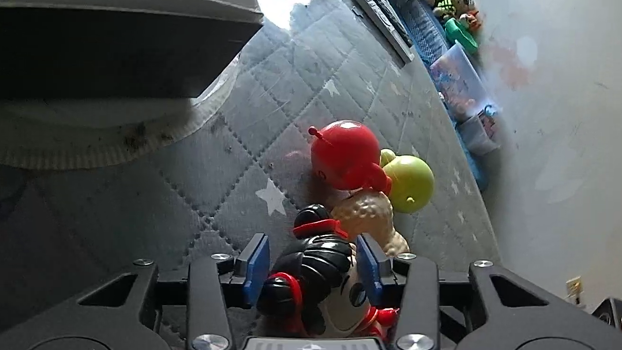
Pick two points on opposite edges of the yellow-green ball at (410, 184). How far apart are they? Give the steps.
Physical span: about 4.7 cm
Edge pixels: (405, 155), (415, 211)
Span in the image = sqrt((415 - 405)^2 + (211 - 155)^2) = 57 px
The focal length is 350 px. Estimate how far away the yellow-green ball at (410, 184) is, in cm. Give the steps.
Distance from the camera = focal length * physical span / span in the image = 350 * 4.7 / 57 = 28.9 cm
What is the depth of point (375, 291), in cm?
9.7
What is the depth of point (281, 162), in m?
0.235
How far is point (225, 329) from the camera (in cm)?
6.7
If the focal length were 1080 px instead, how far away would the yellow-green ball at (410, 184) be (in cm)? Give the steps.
Distance from the camera = focal length * physical span / span in the image = 1080 * 4.7 / 57 = 89.1 cm
